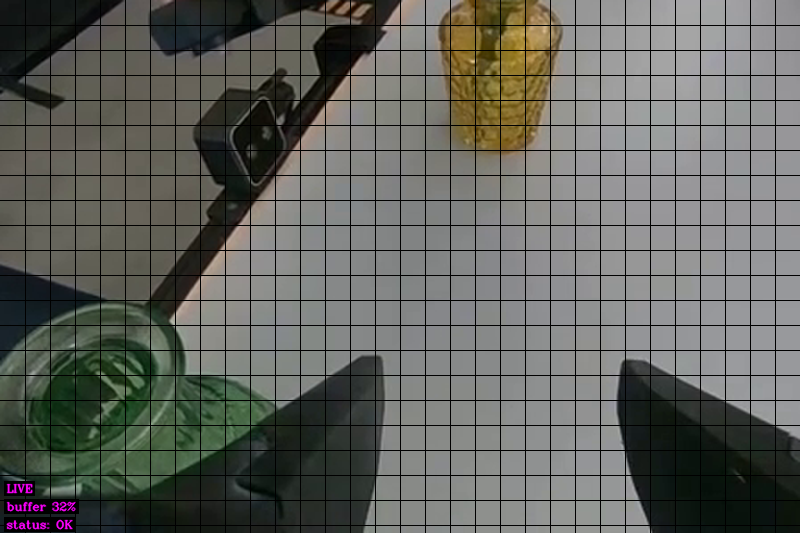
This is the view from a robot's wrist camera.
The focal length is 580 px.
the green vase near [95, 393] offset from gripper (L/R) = left 4.2 inches
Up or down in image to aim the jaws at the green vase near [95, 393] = down
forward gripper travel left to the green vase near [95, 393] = 1.5 inches
